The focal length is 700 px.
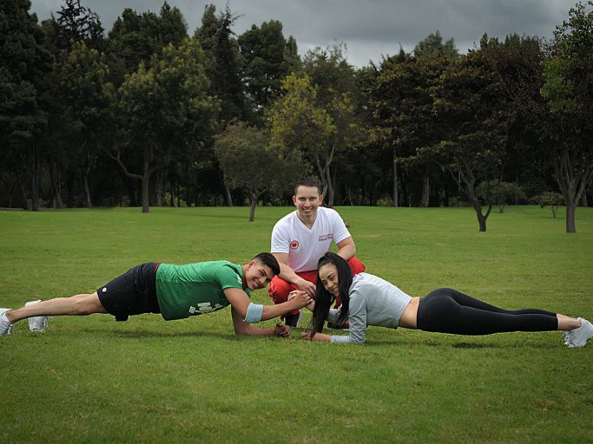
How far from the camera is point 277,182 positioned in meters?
46.6

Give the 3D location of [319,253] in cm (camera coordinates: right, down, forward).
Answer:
(33, 44, 972)

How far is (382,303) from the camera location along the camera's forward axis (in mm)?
8189

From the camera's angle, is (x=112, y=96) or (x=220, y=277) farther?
(x=112, y=96)

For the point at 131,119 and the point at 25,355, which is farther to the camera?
the point at 131,119

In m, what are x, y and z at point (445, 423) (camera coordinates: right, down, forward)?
(1.14, 1.54, 5.36)

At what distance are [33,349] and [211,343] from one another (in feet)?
6.52

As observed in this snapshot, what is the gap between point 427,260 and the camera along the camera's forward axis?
21189 millimetres

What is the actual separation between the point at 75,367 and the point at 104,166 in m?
66.6

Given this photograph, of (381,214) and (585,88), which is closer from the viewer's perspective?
(585,88)

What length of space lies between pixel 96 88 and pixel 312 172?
19.2 m

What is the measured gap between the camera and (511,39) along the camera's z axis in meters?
38.4

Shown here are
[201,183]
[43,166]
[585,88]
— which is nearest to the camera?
[585,88]

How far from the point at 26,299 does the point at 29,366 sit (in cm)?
599

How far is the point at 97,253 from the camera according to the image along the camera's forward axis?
22901 mm

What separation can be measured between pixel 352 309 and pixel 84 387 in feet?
10.6

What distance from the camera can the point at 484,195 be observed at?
6261cm

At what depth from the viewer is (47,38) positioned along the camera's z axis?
53.5 meters

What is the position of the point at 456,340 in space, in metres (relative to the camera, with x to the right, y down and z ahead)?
(2.00, 1.49, 8.79)

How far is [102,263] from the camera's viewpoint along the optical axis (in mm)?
19869

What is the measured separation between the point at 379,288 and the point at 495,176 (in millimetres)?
65492

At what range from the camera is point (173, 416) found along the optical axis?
5.44m

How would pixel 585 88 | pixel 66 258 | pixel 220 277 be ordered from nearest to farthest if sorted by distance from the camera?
pixel 220 277 → pixel 66 258 → pixel 585 88
